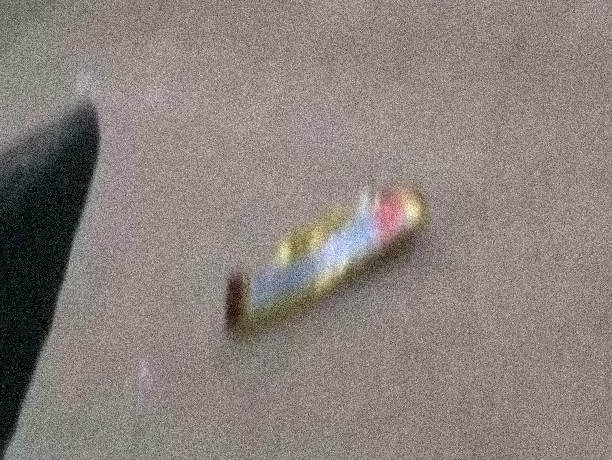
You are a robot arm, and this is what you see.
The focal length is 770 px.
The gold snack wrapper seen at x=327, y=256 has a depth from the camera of 675 mm.
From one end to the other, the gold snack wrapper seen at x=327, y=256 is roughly 198 mm.
